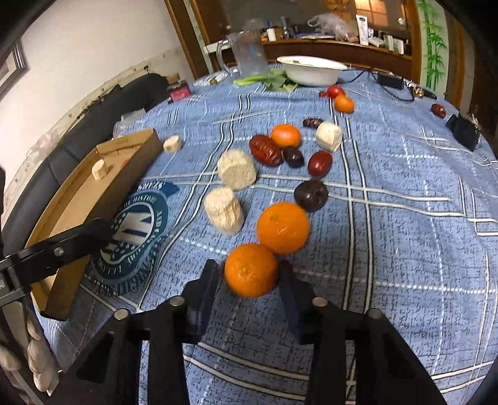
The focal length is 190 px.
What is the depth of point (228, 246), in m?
0.147
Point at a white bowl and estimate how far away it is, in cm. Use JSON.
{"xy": [311, 69], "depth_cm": 27.0}
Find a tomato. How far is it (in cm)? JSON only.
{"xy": [335, 91], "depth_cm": 25.0}
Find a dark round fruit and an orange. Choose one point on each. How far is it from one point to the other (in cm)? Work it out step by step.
Dark round fruit: at (311, 195), depth ≈ 13.9 cm
Orange: at (344, 103), depth ≈ 22.3 cm
Gap across the image ≈ 17.9 cm
Depth gap = 22.3 − 13.9 = 8.4 cm
Total distance = √(gap across the image² + depth gap²) = √(17.9² + 8.4²) = 19.8 cm
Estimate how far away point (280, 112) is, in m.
0.252
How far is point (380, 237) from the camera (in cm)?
12.0
